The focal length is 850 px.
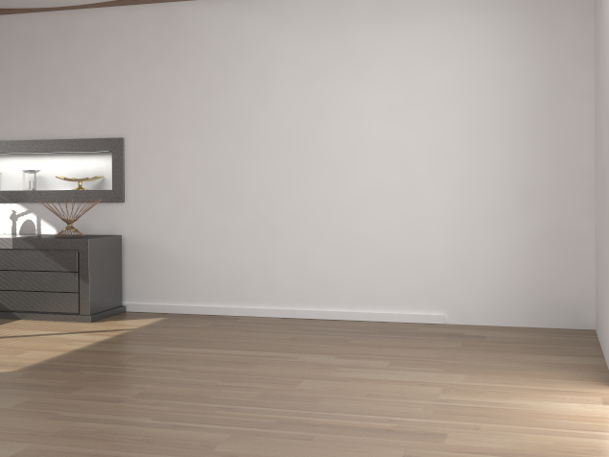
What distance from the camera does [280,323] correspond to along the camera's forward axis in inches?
241

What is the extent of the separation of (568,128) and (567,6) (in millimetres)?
821

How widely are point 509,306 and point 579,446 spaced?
2742 mm

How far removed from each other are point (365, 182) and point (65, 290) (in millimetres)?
2333

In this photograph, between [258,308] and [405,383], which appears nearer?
[405,383]

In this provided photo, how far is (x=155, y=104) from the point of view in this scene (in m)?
6.58

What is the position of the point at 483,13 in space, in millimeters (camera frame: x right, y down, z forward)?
(1244, -1488, 5868)

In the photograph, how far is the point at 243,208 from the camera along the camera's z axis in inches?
253

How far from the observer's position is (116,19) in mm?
6635

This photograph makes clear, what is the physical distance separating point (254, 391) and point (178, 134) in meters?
2.95

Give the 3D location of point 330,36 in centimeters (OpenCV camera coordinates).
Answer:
(19, -140, 617)

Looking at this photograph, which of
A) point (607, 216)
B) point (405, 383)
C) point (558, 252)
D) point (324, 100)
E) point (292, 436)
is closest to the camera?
point (292, 436)

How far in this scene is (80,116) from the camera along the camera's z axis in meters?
6.76

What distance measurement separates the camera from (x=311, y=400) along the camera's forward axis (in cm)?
391

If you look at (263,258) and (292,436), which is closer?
(292,436)

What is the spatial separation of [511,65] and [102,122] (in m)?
3.17

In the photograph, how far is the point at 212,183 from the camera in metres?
6.48

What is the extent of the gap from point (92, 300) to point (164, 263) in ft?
2.16

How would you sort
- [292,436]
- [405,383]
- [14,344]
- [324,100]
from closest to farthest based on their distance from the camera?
[292,436]
[405,383]
[14,344]
[324,100]

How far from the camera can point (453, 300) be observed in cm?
603

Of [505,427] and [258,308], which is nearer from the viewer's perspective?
[505,427]

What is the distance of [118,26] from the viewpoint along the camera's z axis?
6.63 metres

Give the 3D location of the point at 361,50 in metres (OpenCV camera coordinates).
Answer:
(0.41, -1.29, 6.11)
